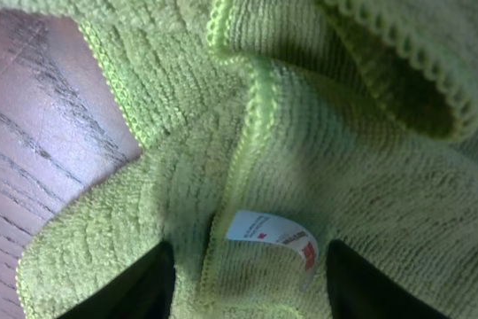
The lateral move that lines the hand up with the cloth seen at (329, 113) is 21 millimeters right.
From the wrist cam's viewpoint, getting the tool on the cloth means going up.
